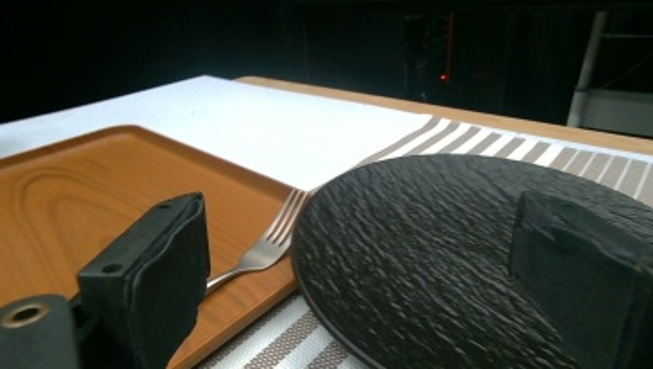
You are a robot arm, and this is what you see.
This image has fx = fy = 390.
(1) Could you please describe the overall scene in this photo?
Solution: A table covered with a white surface and a striped cloth holds a brown wood-grain tray, a round black textured plate and a metal utensil with tines. Two dark gripper fingers reach in from the lower part of the view. The background behind the table is mostly dark.
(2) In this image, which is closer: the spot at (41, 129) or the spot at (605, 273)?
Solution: The spot at (605, 273).
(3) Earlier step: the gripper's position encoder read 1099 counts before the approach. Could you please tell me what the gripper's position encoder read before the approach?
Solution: 1099 counts
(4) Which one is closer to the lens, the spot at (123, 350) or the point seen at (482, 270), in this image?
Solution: Pretty sure it's the spot at (123, 350).
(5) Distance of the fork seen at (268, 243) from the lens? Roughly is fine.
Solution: It's 25 centimeters away.
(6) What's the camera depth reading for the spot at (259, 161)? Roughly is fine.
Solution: Roughly 38 centimeters from the viewpoint.
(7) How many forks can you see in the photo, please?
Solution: One
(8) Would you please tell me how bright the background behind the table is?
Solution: Very dark, almost black
